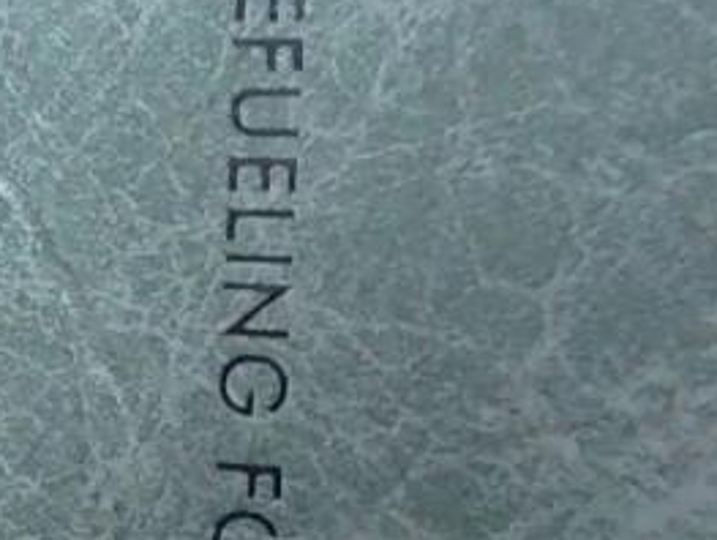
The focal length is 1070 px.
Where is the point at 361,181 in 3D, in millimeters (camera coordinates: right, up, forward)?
(0, 5, 68)

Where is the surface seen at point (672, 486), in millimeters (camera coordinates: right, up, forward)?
(19, -13, 66)

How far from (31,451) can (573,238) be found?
0.037 metres

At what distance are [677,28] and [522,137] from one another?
0.011 meters

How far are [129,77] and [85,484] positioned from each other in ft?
0.087

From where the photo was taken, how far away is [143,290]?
0.068 meters

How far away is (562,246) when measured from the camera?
6.7 cm

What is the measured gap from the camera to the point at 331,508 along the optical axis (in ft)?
0.218

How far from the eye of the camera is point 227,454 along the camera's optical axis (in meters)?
0.067

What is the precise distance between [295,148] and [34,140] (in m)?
0.017

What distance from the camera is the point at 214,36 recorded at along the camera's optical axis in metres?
0.070

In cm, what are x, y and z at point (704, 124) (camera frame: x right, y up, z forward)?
(2.0, 0.8, 6.7)

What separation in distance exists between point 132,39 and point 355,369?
26 mm

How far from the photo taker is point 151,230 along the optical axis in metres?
0.069

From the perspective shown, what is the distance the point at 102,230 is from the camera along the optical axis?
0.069 meters

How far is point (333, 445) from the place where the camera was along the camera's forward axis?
0.067m

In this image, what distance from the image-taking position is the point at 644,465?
6.6 centimetres
